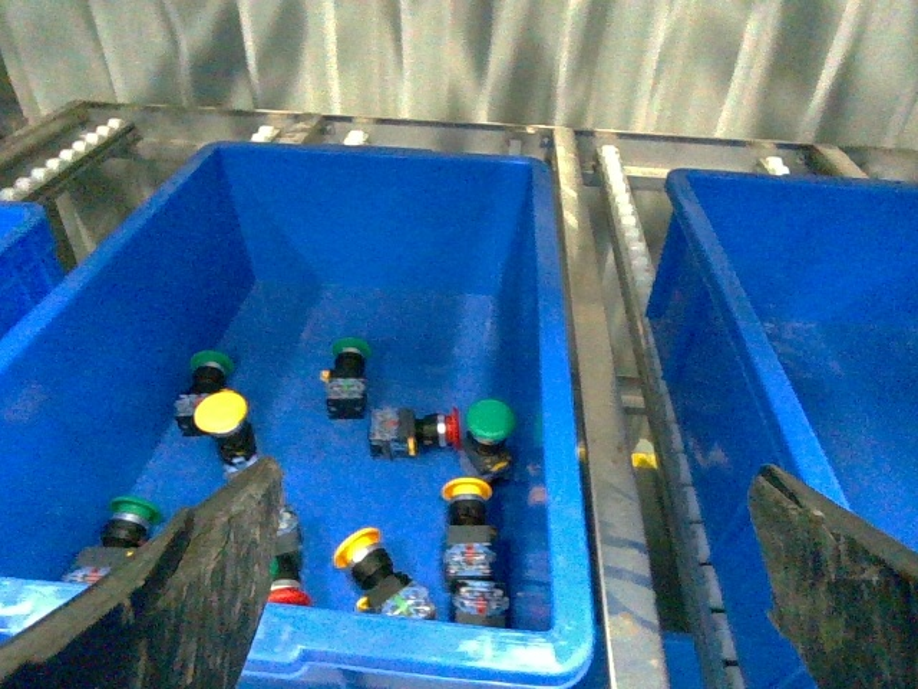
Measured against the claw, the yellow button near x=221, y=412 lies left.
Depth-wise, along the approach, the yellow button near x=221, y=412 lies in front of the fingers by 28.0 cm.
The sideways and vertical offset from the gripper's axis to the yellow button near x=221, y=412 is 19.0 cm left and 19.0 cm down.
